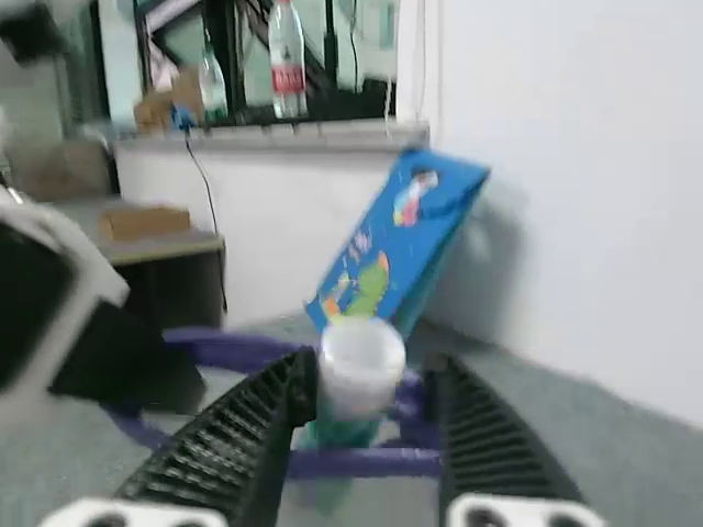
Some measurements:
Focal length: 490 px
Input: Tell me how far into the scene pixel (x=542, y=280) sits, measured from the camera.
A) 539 mm B) 369 mm C) 252 mm D) 173 mm
Output: A
Input: Pixel (x=659, y=217): more than 300 mm from the lens or not?
A) No B) Yes
Output: B
Input: Checking: how far is pixel (x=229, y=234) from my camera right now?
A) 2469 mm B) 1234 mm
Output: B
Input: Distance of pixel (x=421, y=500) from the lens?
A) 357 mm B) 606 mm
Output: A
Input: Range to pixel (x=426, y=224)?
A) 932 mm B) 180 mm C) 311 mm D) 539 mm
Output: D
